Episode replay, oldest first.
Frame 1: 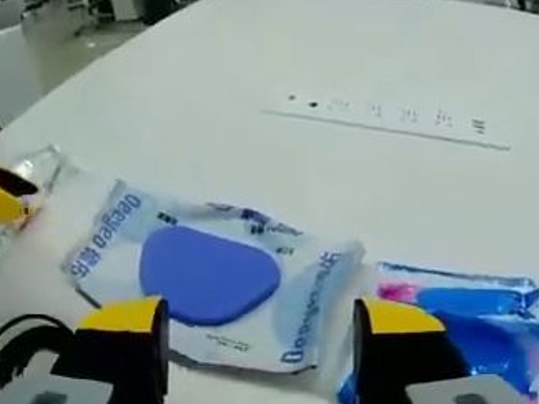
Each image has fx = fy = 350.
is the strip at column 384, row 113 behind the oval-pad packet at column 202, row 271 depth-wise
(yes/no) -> yes
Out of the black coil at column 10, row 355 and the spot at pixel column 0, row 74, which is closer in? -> the black coil at column 10, row 355
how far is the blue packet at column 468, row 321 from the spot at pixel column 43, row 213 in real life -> about 39.4 cm
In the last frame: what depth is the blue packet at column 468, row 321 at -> about 17.9 cm
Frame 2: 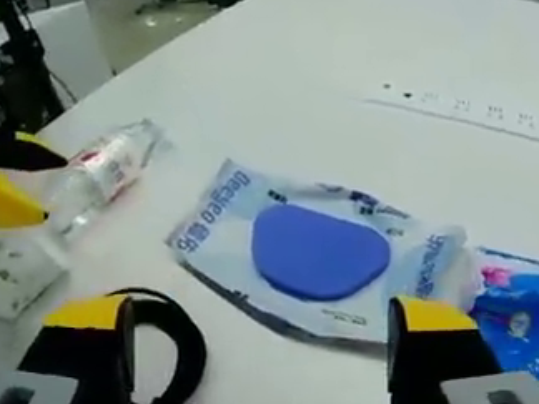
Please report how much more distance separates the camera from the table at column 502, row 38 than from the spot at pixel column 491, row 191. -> about 19.2 cm
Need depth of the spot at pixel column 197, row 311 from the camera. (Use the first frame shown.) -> about 22.7 cm
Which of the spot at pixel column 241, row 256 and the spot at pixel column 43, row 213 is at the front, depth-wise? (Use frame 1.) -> the spot at pixel column 241, row 256
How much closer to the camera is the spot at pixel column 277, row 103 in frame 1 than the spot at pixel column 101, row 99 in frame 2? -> 12.2 cm
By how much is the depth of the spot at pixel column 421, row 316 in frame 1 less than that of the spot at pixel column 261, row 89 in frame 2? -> 36.9 cm
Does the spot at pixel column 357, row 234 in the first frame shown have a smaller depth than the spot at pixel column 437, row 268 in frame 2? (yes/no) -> no
